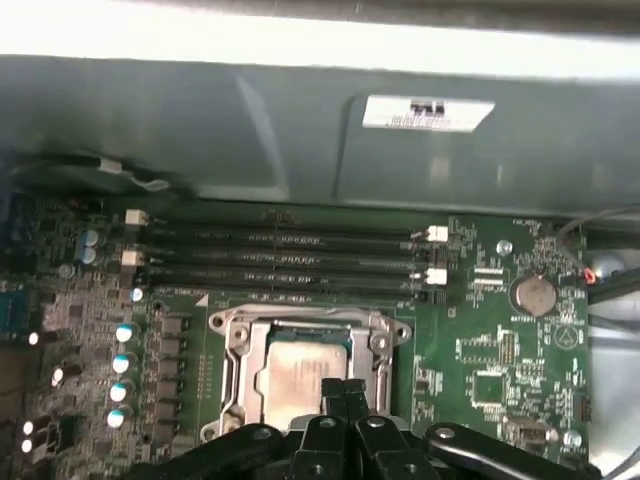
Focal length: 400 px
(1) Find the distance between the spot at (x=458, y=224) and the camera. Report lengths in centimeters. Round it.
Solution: 21 cm
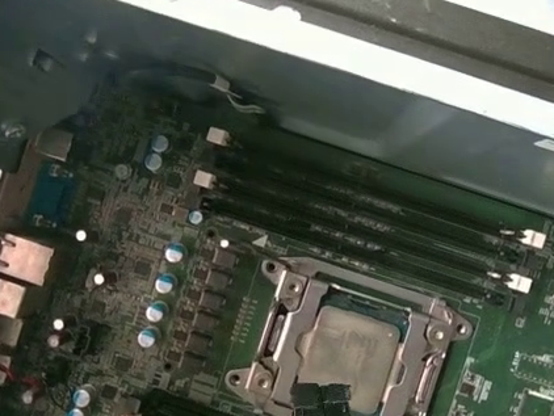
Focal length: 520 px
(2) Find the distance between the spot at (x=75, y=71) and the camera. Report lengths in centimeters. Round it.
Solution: 19 cm
